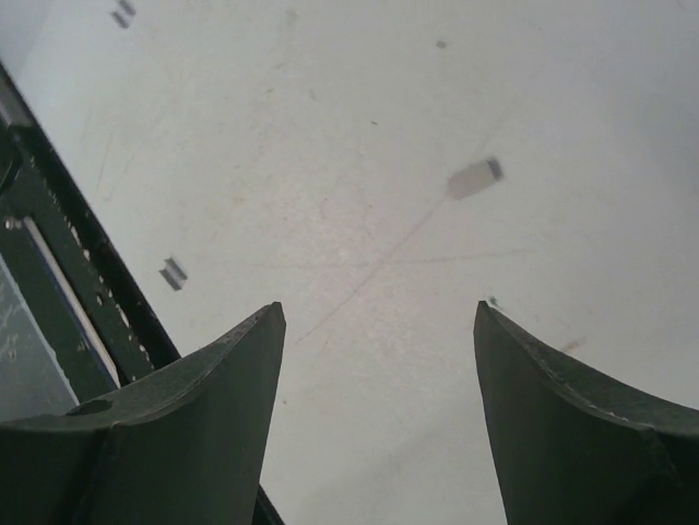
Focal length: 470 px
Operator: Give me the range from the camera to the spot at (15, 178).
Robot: Its depth is about 0.520 m.
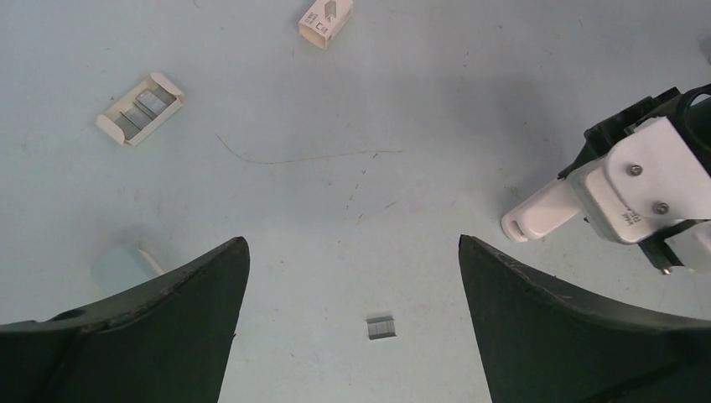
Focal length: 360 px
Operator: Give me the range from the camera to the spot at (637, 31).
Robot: Its depth is about 0.423 m.
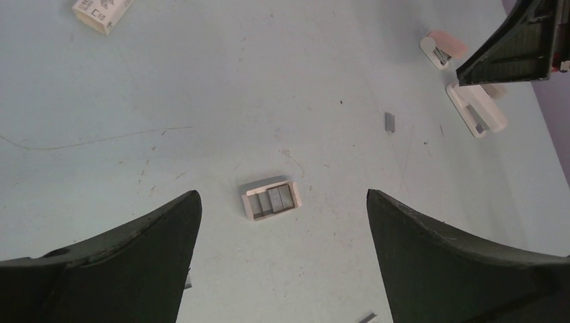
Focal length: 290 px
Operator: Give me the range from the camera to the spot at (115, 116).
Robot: Its depth is about 0.284 m.
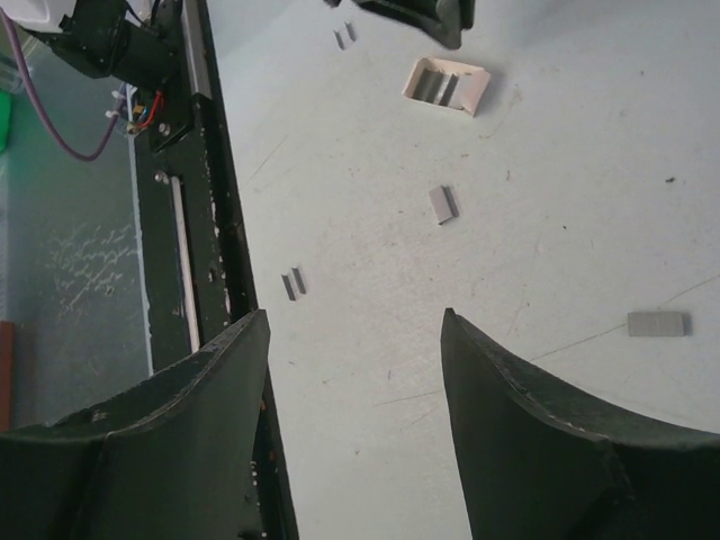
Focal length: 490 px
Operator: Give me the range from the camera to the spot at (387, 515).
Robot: Its depth is about 0.340 m.
